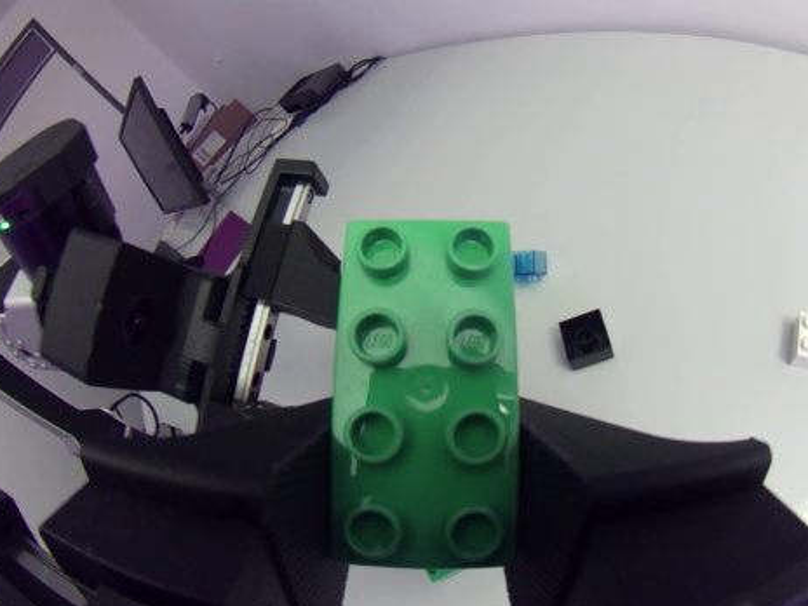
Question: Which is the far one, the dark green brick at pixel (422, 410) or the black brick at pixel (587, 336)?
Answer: black brick

